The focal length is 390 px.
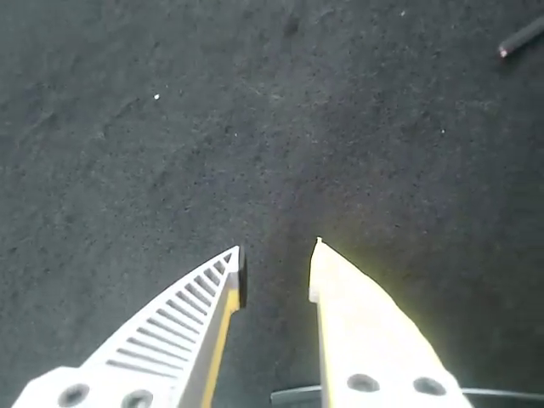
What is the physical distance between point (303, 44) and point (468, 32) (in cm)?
6.1

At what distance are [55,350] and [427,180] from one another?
162mm

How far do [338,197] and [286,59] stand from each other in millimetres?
59

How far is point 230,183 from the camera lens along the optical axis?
6.06 inches

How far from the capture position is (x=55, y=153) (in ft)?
0.55

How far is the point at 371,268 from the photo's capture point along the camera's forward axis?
0.468 feet

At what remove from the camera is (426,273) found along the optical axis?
0.457ft

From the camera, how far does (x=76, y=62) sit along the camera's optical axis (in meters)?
0.17

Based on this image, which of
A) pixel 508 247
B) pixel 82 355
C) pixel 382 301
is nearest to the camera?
pixel 382 301

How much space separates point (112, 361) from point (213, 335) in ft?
0.08

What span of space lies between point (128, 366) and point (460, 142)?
0.13 meters

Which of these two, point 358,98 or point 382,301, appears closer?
point 382,301

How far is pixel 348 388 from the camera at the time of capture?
0.228 ft

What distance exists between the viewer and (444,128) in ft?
0.47

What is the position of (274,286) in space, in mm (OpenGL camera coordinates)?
(4, -33, -148)

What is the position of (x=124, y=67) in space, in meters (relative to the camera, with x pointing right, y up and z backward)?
(-0.059, 0.056, -0.166)

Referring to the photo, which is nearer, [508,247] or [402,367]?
[402,367]

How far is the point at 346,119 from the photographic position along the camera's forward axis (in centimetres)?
14.9

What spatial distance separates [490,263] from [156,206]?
0.13 metres

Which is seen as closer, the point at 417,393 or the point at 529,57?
the point at 417,393

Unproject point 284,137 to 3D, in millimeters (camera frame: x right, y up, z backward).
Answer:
(9, 24, -152)

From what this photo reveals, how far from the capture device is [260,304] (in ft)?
0.49

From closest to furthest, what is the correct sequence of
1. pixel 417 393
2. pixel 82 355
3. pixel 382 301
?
pixel 417 393 < pixel 382 301 < pixel 82 355
